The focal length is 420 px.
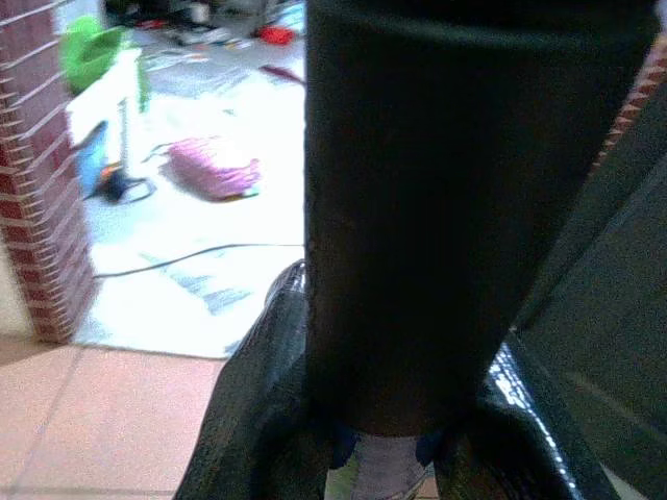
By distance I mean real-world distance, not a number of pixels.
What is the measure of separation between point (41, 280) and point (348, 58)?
892mm

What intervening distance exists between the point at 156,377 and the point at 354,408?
92.4cm

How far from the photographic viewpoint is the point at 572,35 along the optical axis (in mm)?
48

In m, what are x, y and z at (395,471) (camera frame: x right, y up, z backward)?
(0.011, -0.040, -0.074)

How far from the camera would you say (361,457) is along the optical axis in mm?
70

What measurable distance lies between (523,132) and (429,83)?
0.013m

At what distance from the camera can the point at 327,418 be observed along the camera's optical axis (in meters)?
0.063

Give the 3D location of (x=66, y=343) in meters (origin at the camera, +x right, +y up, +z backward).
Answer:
(-0.561, -0.211, -0.884)

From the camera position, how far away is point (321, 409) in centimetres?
6.2

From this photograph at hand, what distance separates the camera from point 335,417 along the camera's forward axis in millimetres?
63

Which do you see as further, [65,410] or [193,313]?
[193,313]

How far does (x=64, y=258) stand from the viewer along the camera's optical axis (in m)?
0.805

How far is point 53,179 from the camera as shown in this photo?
2.327 ft

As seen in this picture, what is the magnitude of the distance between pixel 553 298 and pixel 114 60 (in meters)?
1.136

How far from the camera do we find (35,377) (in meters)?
0.827

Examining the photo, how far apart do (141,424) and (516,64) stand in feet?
3.032

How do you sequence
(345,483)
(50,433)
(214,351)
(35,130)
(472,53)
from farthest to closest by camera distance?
(214,351), (50,433), (35,130), (345,483), (472,53)

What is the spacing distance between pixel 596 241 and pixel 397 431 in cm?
88.2

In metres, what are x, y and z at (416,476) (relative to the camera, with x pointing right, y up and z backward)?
(0.015, -0.042, -0.076)

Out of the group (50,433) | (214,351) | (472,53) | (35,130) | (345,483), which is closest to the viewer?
(472,53)

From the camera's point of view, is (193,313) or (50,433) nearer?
(50,433)

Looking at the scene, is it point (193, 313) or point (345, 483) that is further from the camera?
point (193, 313)

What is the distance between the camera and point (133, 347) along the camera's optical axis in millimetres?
909
